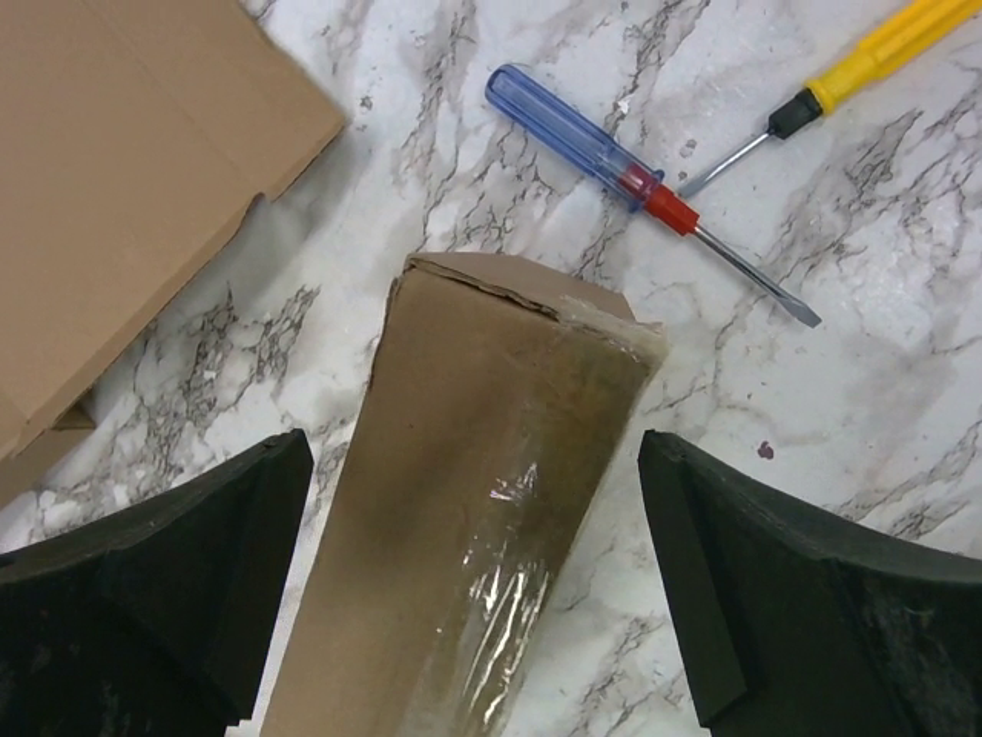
If the left and right halves of the photo were swapped, would the yellow screwdriver located at (883, 54) end up in the left half?
A) no B) yes
B) yes
If someone behind the camera can't find the yellow screwdriver located at (883, 54), should I say check to the left or right of the blue screwdriver located at (576, 138)?
A) left B) right
B) right
